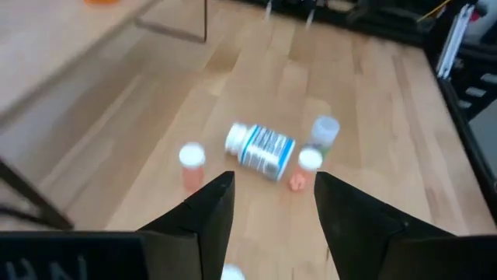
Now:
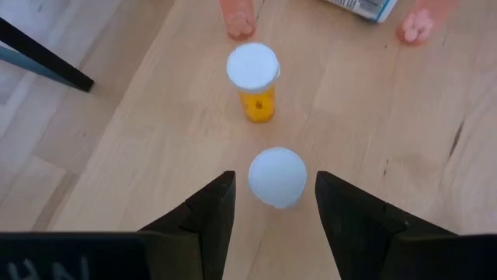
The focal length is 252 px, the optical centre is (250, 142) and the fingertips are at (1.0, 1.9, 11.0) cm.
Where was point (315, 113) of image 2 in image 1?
[245, 241]
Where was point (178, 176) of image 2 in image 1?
out of view
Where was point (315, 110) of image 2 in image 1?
[245, 239]
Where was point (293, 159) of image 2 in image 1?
[236, 273]
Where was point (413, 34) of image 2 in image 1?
[296, 186]
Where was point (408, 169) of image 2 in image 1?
[304, 272]
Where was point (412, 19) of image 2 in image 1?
[294, 178]
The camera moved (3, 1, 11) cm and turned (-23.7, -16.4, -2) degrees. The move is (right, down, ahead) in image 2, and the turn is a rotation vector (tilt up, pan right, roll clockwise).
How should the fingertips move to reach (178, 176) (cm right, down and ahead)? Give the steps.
Match in image 1: out of view, so can't triangulate
Depth ~ 17.6 cm
Right of the camera = (x - centre x) * depth / focal length = (178 - 250) * 17.6 / 252 = -5.0 cm
Down from the camera = (y - centre y) * depth / focal length = (176 - 142) * 17.6 / 252 = 2.4 cm
From the fingertips = (right, down, depth) - fingertips = (-5.0, 2.4, 17.6) - (1.0, 1.9, 11.0) = (-6.0, 0.5, 6.6) cm
Between the fingers? no
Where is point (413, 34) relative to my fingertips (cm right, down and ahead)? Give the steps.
Match in image 1: (296, 186)
Lens distortion: small
Corrected for the turn = (296, 186) rotated by (23.7, 16.4, 2) degrees = (379, 82)
Parallax in y = 82 - 34 = 48 px
Pixels from centre = 82 - 142 = -60 px
Depth = (focal length * move down - pixels from centre * move ahead) / parallax = (252 * 1 - (-60) * 11) / 48 = (252 - (-660)) / 48 = 912 / 48 = 19.0 cm
Right of the camera = (x - centre x) * depth / focal length = (413 - 250) * 19.0 / 252 = 12.3 cm
Down from the camera = (y - centre y) * depth / focal length = (34 - 142) * 19.0 / 252 = -8.1 cm
From the fingertips = (right, down, depth) - fingertips = (12.3, -8.1, 19.0) - (1.0, 1.9, 11.0) = (11.3, -10.0, 8.0) cm
Between the fingers? no
